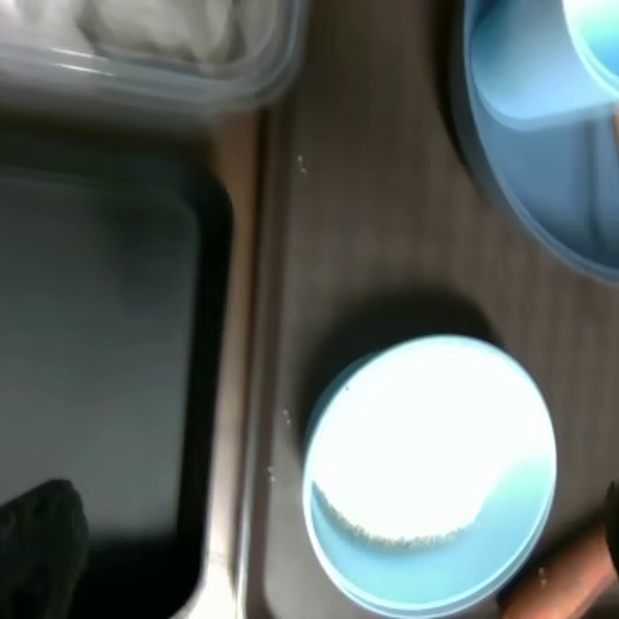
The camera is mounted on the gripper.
[request] Would the gripper's fingertips stop short of the light blue plastic cup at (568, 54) on a forward move of 35 centimeters?
(1) Yes (2) No
[reply] 2
[request] in this photo, which way does the brown tray at (396, 258) have to slide to end up at the light blue plastic cup: right or left?
(1) left (2) right
[reply] 2
[request] With respect to the image's vertical axis, is the brown tray at (396, 258) displaced down or up from the light blue plastic cup?
(1) down (2) up
[reply] 1
